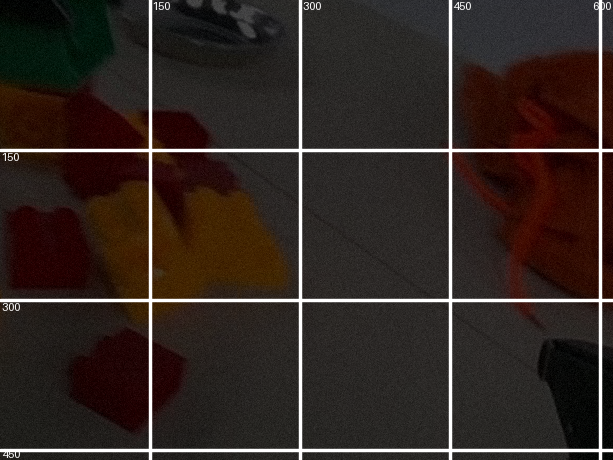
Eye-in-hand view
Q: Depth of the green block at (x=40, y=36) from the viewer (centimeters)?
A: 27.5 cm
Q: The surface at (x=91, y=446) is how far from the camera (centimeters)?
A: 26.4 cm
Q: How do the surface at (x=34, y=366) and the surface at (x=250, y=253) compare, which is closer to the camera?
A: the surface at (x=34, y=366)
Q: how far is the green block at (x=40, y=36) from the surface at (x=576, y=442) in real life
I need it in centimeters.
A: 23.2 cm
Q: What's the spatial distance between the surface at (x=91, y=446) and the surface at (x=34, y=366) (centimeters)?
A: 4.2 cm
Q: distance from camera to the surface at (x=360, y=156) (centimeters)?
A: 53.7 cm
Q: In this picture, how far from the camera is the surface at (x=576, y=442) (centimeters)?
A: 9.6 cm
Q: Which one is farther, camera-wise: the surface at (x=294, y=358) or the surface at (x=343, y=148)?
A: the surface at (x=343, y=148)
